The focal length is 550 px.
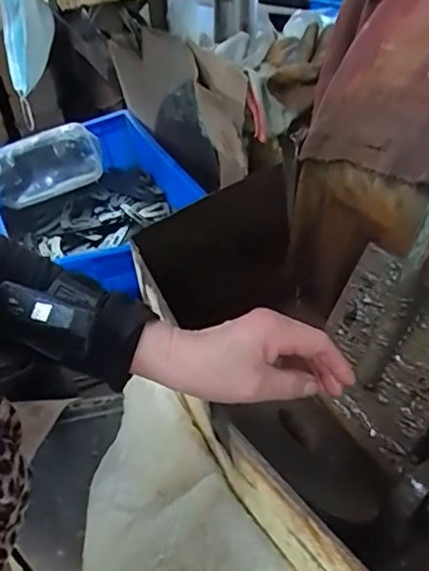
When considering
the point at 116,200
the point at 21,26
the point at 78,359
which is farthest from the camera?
the point at 116,200

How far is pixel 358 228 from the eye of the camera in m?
0.59

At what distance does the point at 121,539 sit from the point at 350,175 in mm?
428

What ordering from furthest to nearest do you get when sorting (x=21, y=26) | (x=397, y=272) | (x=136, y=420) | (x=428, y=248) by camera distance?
(x=21, y=26), (x=136, y=420), (x=397, y=272), (x=428, y=248)

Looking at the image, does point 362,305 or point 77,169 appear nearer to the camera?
point 362,305

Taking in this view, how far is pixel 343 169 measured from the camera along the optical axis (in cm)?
57.5

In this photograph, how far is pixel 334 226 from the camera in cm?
63.1

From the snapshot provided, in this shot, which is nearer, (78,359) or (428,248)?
(78,359)

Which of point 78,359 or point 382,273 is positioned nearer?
point 78,359

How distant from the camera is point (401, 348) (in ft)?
1.76

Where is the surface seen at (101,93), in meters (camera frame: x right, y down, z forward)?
(-0.464, -0.792, 2.208)

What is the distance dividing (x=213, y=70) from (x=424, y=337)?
0.43 meters

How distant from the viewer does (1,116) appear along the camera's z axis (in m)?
2.18

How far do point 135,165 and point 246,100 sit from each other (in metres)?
0.39

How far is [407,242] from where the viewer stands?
1.736 ft

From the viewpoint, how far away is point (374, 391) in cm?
56.3

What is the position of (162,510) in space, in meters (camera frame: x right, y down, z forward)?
(-0.049, 0.211, 0.529)

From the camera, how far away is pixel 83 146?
958mm

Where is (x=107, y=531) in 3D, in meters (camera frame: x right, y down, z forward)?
(-0.106, 0.244, 0.561)

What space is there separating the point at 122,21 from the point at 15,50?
0.17 meters

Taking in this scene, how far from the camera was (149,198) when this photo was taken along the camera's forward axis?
93.4 cm

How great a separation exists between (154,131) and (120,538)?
650 millimetres

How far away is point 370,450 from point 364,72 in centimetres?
38.2
